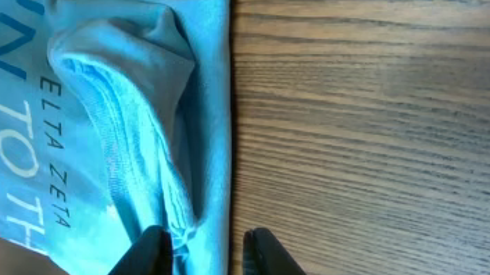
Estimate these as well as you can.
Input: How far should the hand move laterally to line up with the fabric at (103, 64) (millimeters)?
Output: 48 mm left
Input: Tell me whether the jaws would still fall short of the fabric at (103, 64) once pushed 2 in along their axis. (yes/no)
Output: yes
